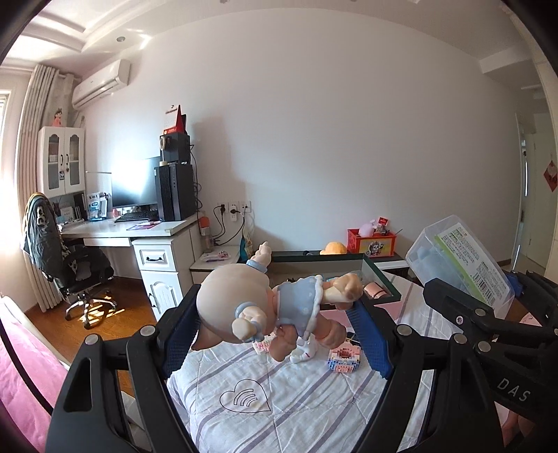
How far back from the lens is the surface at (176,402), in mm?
219
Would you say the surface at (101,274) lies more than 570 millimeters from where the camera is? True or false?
True
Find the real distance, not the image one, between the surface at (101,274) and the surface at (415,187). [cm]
264.3
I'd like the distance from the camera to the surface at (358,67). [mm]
1276
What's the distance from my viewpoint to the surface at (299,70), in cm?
132.0
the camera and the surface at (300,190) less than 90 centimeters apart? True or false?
False
